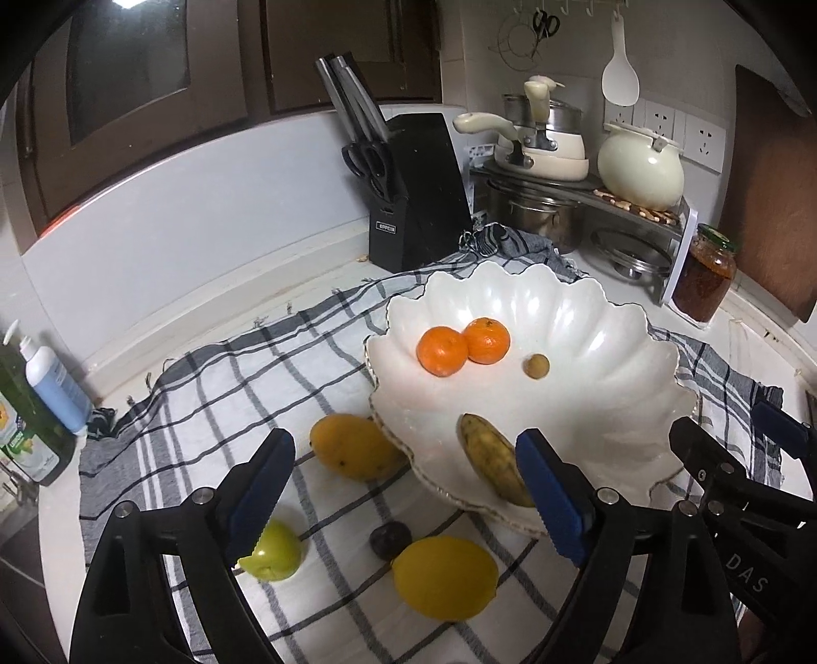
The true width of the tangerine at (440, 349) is 0.046 m.
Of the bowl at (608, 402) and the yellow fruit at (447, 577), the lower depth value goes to the yellow fruit.
